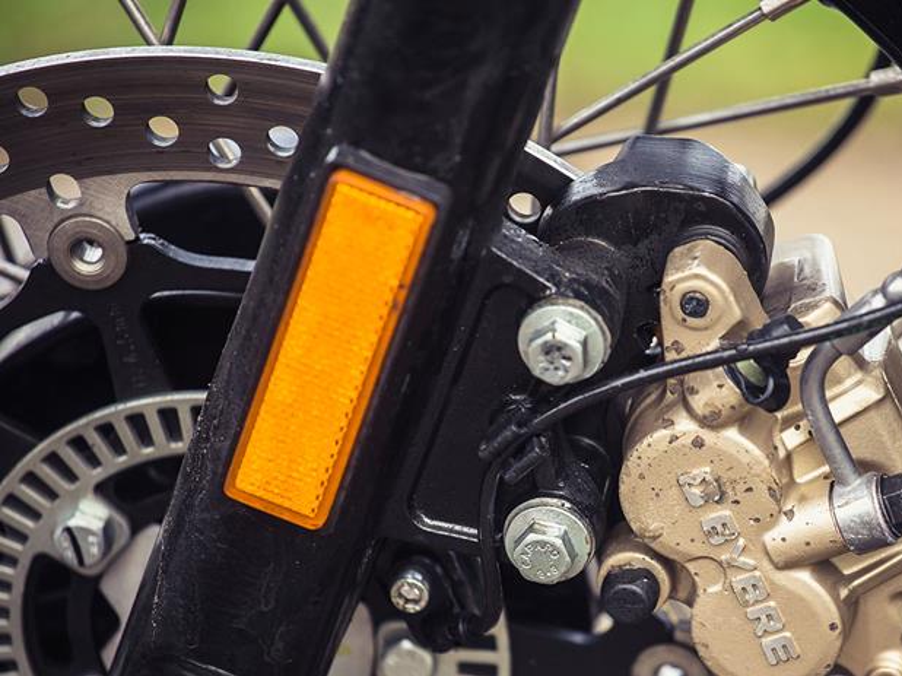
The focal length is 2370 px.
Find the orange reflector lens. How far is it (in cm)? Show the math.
Location: (330, 348)
Opposite edges: (272, 511), (386, 187)
Span in pixels = sqrt((386 - 272)**2 + (511 - 187)**2) = 343 px
Real span ~ 8.5 cm
Distance from the camera = focal length * real span / span in pixels = 2370 * 8.5 / 343 = 58.7 cm
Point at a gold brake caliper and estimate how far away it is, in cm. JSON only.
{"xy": [777, 495], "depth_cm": 62.5}
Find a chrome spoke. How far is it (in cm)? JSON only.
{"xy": [759, 108], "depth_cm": 78.4}
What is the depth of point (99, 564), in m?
0.697
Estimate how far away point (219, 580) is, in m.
0.622
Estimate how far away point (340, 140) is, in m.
0.567
